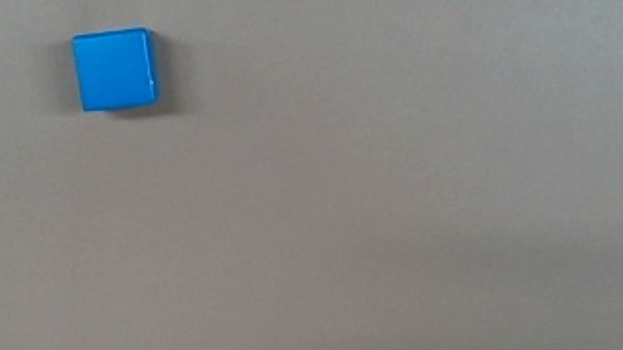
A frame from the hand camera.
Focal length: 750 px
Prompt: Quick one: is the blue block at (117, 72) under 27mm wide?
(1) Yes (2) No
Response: 2

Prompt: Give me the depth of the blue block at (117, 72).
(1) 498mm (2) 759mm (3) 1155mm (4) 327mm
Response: 1

